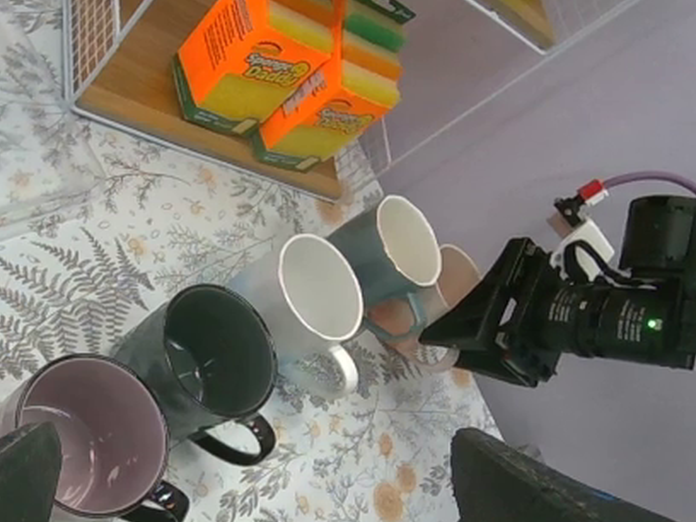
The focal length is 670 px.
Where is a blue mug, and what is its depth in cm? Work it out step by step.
Location: (388, 243)
Edges: (369, 209), (420, 330)
Apparent size = sqrt((420 - 369)^2 + (330 - 209)^2) = 131 px
Real size: about 11.0 cm
Distance = focal length * real size / apparent size = 670 * 11.0 / 131 = 56.3 cm
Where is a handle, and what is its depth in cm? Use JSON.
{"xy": [168, 514], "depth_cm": 39.4}
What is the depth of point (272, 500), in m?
0.532
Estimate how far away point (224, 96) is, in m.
0.559
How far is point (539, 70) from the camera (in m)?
0.667
